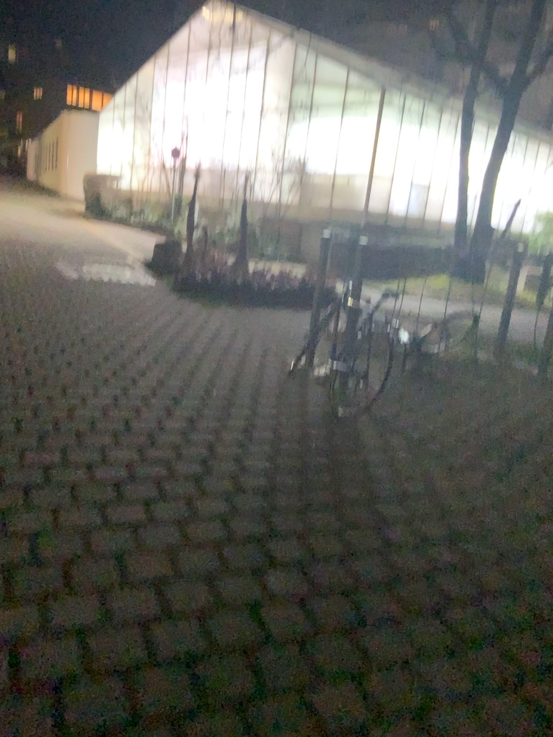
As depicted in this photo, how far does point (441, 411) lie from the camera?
16.0 feet

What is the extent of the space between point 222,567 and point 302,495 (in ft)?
2.64

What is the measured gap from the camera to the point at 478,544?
2934 mm

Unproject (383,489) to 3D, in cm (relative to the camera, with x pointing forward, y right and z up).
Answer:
(336, 59, -71)

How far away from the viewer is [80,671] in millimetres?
1829

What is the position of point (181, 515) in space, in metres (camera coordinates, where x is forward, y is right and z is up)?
(2.78, -0.43, -0.70)

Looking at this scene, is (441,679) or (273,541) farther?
(273,541)

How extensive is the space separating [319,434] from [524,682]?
6.97ft

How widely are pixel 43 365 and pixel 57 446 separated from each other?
151cm

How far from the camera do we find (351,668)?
2027 millimetres

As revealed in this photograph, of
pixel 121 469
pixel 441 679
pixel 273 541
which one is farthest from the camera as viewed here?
pixel 121 469

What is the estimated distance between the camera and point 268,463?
3.47m

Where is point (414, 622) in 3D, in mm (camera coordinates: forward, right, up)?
(2307, 524, -984)

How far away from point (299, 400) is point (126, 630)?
9.31 feet

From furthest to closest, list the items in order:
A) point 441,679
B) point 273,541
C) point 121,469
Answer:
point 121,469, point 273,541, point 441,679

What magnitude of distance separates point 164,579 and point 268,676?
57cm

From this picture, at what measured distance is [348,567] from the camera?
2.58m

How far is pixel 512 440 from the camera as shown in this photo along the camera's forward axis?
4.42 metres

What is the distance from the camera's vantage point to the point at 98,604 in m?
2.12

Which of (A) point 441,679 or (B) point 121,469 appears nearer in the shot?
(A) point 441,679

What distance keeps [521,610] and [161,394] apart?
8.89 ft

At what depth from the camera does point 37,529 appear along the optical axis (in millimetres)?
2500
